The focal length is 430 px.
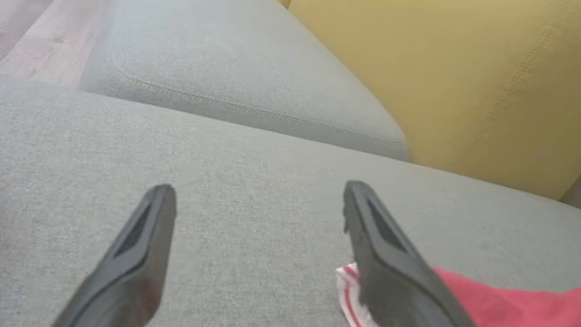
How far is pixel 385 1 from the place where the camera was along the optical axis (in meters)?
1.05

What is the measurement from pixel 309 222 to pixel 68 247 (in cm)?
17.9

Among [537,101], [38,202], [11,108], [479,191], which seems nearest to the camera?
[38,202]

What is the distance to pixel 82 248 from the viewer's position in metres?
0.24

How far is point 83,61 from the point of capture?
132.7 centimetres

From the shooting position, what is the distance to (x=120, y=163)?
324 mm

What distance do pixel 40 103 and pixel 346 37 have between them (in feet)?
3.08

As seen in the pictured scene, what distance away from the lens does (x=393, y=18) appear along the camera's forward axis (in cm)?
100.1

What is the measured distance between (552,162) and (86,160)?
0.81m

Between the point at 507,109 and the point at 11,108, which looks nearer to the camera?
the point at 11,108

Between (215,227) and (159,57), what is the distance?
418mm

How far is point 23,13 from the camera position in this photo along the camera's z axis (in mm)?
1478

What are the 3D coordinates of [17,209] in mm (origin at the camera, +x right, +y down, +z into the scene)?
(-166, 28, 247)

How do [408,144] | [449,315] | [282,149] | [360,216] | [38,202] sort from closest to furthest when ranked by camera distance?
[449,315]
[360,216]
[38,202]
[282,149]
[408,144]

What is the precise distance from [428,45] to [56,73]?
39.51 inches

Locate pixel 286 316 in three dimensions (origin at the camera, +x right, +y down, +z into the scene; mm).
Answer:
(-3, 92, 259)

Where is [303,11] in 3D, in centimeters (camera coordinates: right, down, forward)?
(4.3, -52.7, 148.2)

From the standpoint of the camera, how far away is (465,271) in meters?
0.37

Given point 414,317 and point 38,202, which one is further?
point 38,202

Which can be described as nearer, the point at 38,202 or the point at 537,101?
the point at 38,202

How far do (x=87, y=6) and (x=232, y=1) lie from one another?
1.06m

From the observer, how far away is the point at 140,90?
1.915ft

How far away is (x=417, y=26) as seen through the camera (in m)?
0.92
